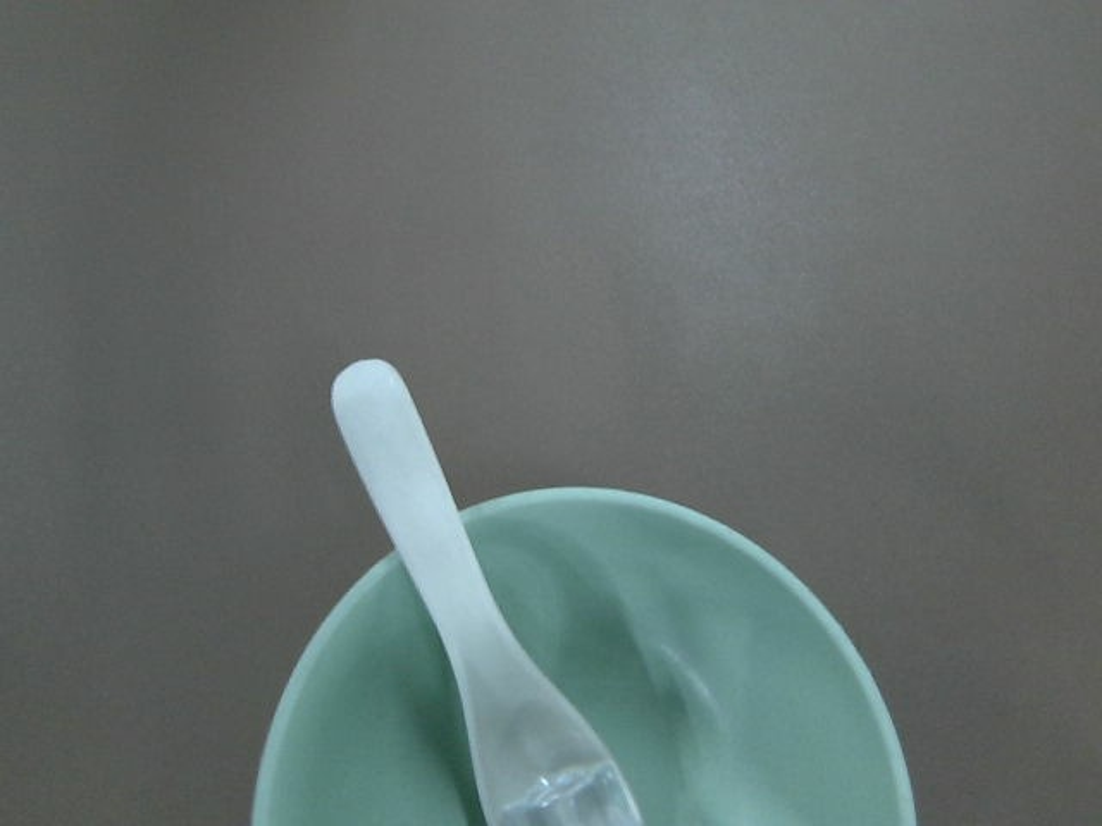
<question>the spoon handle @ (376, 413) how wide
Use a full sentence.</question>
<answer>Edge to edge, the spoon handle @ (376, 413) spans 0.6 in.</answer>
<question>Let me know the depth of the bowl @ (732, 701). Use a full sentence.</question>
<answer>The bowl @ (732, 701) appears at a camera distance of 7.8 in.</answer>
